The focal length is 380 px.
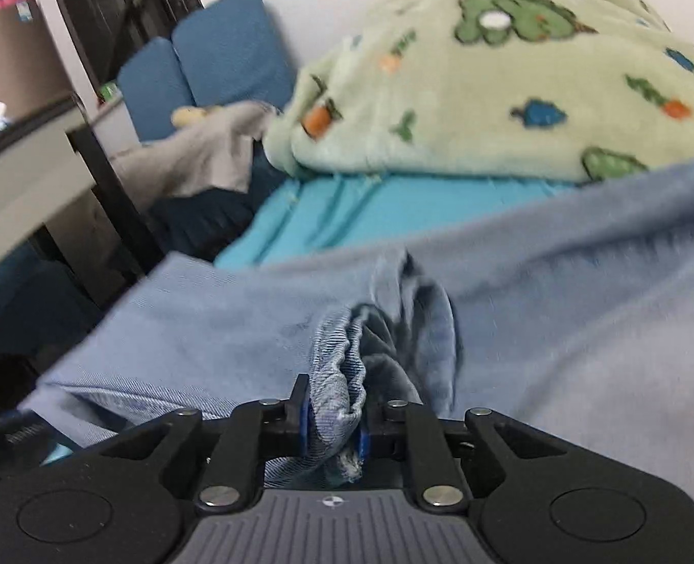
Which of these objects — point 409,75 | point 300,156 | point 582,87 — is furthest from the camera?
point 300,156

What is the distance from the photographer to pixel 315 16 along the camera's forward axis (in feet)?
2.88

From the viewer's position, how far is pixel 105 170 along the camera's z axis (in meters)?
0.59

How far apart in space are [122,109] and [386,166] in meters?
1.46

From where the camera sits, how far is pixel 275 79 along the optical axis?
0.96m

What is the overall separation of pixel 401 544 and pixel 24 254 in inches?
55.75

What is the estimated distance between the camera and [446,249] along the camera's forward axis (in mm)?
252

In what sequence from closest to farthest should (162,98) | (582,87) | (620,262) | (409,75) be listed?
(620,262) < (582,87) < (409,75) < (162,98)

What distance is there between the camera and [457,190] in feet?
1.23

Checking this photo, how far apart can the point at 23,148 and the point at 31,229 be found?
0.14 metres

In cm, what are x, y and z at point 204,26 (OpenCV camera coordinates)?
(-42.4, -77.9, 90.5)

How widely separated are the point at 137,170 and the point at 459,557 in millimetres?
994

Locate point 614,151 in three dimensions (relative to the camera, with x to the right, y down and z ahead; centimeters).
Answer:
(24.8, -12.2, 27.4)

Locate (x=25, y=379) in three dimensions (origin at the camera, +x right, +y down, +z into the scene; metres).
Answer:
(-1.308, 0.386, 1.104)

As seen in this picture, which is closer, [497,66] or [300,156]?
[497,66]

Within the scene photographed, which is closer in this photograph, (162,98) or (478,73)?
(478,73)

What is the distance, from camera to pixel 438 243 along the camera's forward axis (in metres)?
0.26

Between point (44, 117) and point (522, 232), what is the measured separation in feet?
2.34

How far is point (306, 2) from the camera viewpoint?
85.7 cm

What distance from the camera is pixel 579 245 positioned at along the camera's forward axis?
0.669 ft

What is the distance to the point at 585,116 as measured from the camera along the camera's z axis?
0.30 metres

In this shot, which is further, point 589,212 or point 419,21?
point 419,21

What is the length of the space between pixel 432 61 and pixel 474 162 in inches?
6.21
